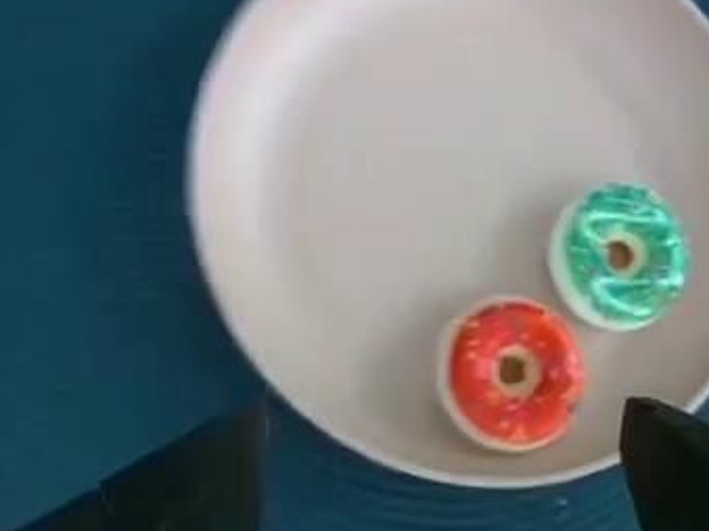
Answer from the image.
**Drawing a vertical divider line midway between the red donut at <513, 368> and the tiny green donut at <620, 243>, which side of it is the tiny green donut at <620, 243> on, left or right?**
Right

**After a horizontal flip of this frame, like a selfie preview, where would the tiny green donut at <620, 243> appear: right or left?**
Left

